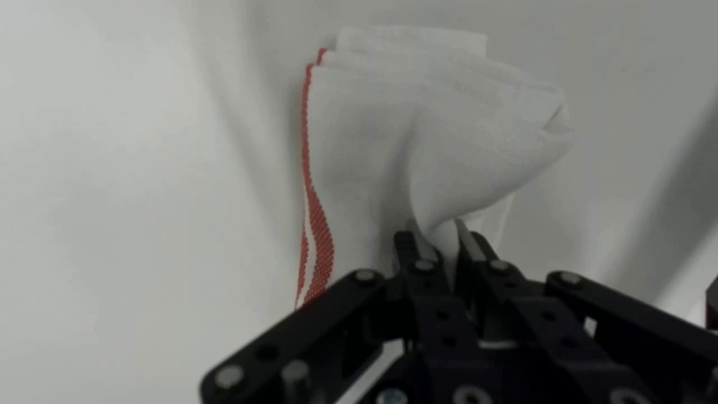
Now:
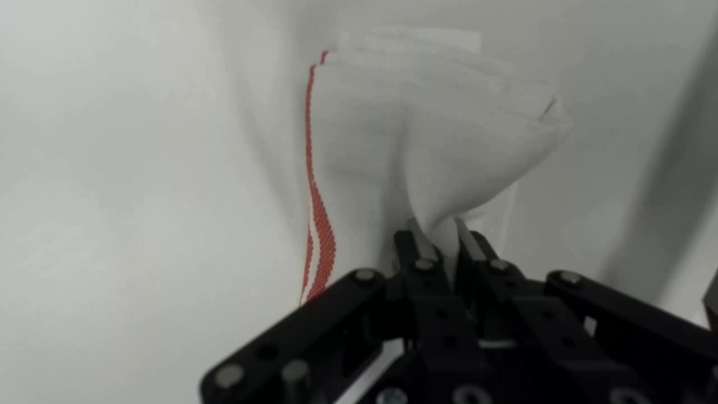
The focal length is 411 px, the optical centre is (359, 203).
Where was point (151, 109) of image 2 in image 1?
[119, 19]
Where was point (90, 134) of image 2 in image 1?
[45, 48]
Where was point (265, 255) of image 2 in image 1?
[256, 190]
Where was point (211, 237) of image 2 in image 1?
[195, 170]
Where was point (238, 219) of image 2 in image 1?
[226, 150]
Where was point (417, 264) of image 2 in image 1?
on the gripper
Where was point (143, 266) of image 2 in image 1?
[117, 204]
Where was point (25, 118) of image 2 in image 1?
out of view
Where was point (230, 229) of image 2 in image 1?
[217, 161]
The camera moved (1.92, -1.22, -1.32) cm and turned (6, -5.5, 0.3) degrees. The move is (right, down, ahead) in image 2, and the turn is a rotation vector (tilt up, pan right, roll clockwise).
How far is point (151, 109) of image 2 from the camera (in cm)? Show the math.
In image 1: (119, 19)
Lens distortion: small
Corrected for the turn = (119, 19) rotated by (-6, 5.5, -0.3) degrees = (176, 77)
Shift in y = 77 - 109 = -32 px
Pixels from centre = 77 - 203 = -126 px
Depth = (focal length × move down - pixels from centre × move ahead) / shift = (411 × (-1.22) - (-126) × (-1.32)) / (-32) = (-501.42 - 166.32) / (-32) = -667.74 / (-32) = 20.9 cm
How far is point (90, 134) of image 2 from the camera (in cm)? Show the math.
In image 1: (45, 48)
Lens distortion: small
Corrected for the turn = (45, 48) rotated by (-6, 5.5, -0.3) degrees = (111, 105)
Shift in y = 105 - 134 = -29 px
Pixels from centre = 105 - 203 = -98 px
Depth = (focal length × move down - pixels from centre × move ahead) / shift = (411 × (-1.22) - (-98) × (-1.32)) / (-29) = (-501.42 - 129.36) / (-29) = -630.78 / (-29) = 21.8 cm
